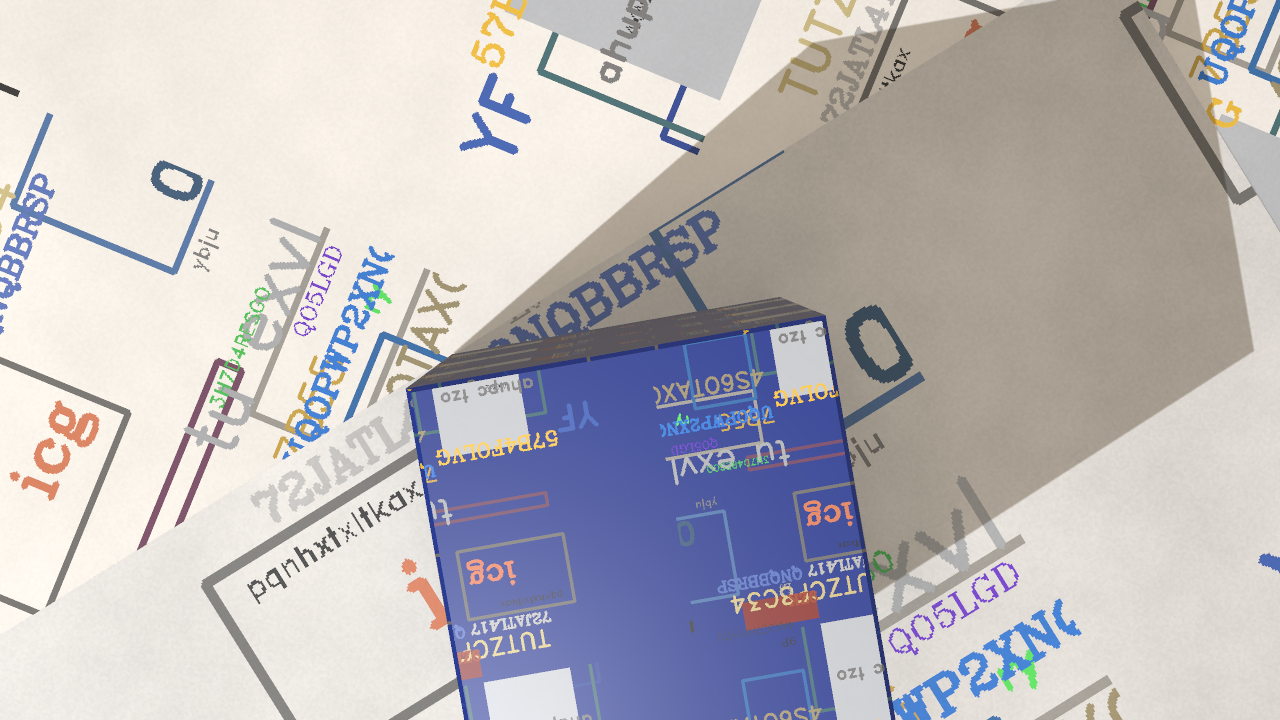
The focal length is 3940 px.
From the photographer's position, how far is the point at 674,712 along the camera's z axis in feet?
2.17

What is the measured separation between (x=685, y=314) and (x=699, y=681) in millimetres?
186

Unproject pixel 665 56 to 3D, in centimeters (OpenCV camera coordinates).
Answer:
(0.5, -6.5, 84.6)

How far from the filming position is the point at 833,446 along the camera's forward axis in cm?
66.1

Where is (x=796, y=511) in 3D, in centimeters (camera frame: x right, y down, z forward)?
(2.6, 2.5, 66.1)

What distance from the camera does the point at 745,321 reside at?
70.7 centimetres

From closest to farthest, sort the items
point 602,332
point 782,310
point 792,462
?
point 792,462 < point 782,310 < point 602,332

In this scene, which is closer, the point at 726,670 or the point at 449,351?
the point at 726,670

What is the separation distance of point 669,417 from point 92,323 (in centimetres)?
22.4

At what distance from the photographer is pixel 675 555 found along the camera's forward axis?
66.2cm

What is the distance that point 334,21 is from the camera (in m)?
0.85

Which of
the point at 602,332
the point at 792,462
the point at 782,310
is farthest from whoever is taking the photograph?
the point at 602,332

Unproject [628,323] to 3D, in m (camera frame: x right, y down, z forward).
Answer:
(-0.002, -0.008, 0.846)

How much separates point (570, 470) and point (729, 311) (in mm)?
143

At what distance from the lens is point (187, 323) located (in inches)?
33.38

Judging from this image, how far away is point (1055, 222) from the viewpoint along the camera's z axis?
0.85m

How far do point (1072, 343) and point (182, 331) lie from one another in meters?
0.19

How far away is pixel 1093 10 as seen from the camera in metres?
0.85

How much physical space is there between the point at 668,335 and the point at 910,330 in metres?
0.15

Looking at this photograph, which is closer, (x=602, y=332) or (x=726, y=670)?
(x=726, y=670)

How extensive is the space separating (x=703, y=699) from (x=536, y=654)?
29mm

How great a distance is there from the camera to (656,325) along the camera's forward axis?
78.8cm

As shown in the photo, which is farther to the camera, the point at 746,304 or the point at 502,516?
the point at 746,304
